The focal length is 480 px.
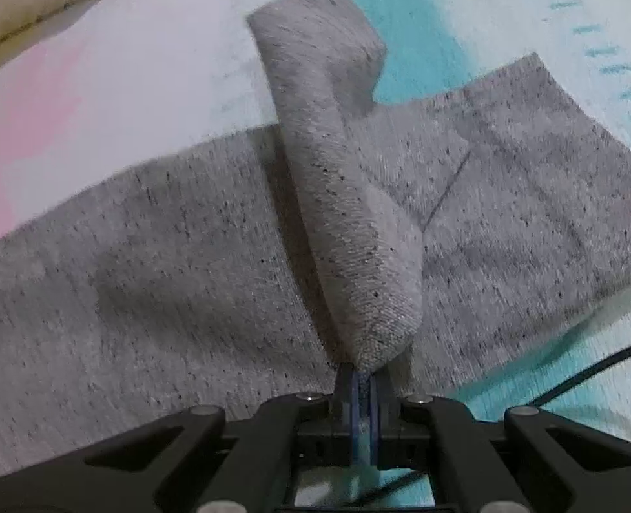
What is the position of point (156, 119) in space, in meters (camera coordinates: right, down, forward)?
(-0.108, -0.092, 0.302)

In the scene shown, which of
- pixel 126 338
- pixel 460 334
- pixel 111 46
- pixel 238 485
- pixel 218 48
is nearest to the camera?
pixel 238 485

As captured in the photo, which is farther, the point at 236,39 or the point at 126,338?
the point at 236,39

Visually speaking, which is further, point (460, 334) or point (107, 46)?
point (107, 46)

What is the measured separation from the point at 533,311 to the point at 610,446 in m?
0.10

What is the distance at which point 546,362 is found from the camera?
0.17m

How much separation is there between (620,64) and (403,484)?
0.26 m

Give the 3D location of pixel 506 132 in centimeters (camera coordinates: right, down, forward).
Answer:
(8.9, -6.0, 20.9)

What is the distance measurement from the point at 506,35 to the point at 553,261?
0.556 feet

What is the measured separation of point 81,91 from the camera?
35.7 centimetres

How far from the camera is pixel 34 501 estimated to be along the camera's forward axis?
54mm

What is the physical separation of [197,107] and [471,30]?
0.18 m

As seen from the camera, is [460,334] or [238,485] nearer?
[238,485]

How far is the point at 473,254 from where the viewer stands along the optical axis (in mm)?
177

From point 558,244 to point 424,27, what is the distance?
0.600 ft

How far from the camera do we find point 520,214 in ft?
0.60

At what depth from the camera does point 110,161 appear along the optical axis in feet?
0.97

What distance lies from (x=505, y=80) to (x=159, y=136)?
0.691 feet

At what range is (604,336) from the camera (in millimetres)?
163

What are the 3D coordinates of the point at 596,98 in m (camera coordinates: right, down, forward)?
(0.152, -0.089, 0.220)

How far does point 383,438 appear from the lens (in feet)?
0.30

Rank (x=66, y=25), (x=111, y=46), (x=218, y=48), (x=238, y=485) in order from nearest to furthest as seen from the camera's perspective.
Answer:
(x=238, y=485)
(x=218, y=48)
(x=111, y=46)
(x=66, y=25)

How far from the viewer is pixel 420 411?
0.10 m
